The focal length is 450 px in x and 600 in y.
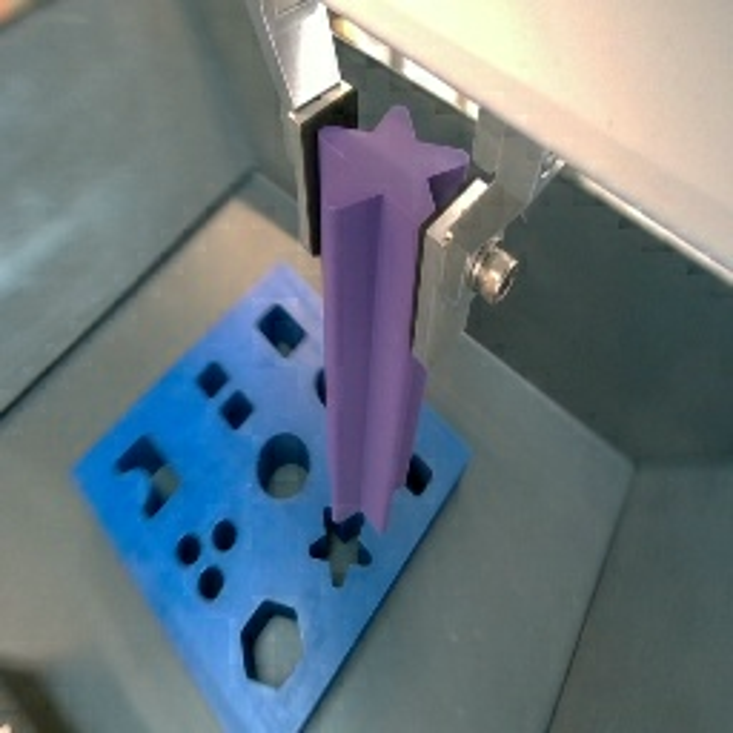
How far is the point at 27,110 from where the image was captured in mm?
427

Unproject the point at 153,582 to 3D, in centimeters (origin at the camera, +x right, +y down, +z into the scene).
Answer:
(-14.7, 11.6, 31.8)

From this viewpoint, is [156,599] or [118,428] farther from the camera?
[118,428]

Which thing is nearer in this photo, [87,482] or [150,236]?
[87,482]

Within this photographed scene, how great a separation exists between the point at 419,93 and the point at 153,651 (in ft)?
1.355

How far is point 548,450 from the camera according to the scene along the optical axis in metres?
0.420

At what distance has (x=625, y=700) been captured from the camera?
0.305 metres

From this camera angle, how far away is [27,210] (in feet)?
1.398

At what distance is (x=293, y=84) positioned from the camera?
0.420 feet

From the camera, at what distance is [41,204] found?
0.433 metres

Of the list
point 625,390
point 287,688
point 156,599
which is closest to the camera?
point 287,688

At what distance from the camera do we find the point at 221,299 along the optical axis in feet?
1.578

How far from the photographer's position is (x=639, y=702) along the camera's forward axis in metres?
0.299

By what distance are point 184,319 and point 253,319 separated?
104mm

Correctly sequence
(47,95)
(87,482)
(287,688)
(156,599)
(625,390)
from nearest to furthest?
(287,688), (156,599), (87,482), (625,390), (47,95)

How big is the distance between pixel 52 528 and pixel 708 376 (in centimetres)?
54.6

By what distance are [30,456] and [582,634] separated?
49.2 centimetres

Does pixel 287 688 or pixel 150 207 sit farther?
pixel 150 207

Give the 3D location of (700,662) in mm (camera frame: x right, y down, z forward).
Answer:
(225, 147, 292)

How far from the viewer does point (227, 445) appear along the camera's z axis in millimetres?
361

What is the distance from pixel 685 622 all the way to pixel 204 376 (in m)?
0.395

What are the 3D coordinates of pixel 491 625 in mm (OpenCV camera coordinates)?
(107, 157, 358)

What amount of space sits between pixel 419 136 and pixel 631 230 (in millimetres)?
189
